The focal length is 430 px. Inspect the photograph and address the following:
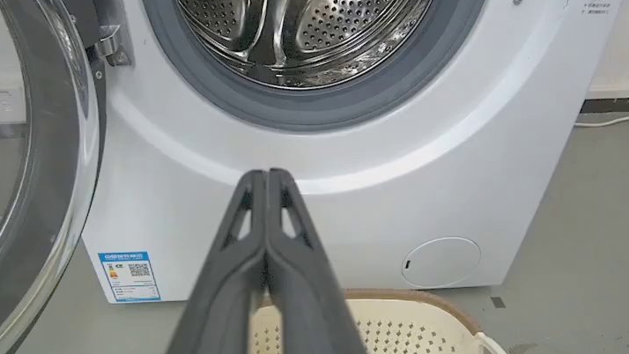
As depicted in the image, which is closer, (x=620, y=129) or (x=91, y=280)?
(x=91, y=280)

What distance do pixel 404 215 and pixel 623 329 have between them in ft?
1.316

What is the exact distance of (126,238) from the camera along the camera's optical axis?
55.2cm

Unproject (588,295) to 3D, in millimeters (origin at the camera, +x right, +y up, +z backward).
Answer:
(437, -190, -724)

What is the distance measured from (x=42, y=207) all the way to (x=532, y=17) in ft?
1.597

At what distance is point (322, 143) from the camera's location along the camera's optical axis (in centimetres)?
51.4

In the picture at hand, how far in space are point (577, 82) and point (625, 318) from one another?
43.1 cm

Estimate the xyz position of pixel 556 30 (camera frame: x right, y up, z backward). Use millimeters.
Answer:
(241, 147, -441)

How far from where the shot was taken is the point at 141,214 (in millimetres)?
529

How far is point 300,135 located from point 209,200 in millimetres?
140

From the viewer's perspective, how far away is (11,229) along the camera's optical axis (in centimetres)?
31.4

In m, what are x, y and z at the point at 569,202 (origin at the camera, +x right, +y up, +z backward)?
(0.507, -0.052, -0.899)

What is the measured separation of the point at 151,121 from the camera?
1.549 ft

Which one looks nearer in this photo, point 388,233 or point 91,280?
point 388,233

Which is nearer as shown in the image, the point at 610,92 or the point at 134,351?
the point at 134,351

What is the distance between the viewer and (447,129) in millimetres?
519

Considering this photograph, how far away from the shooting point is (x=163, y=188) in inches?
19.94

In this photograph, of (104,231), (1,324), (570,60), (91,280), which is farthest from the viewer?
(91,280)

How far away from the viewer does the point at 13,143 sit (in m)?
0.299

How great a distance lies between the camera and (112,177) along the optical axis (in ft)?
1.604

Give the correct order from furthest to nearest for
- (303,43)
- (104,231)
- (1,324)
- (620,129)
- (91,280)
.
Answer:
(620,129), (303,43), (91,280), (104,231), (1,324)

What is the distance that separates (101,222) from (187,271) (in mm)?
138

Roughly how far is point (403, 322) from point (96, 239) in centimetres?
40.7
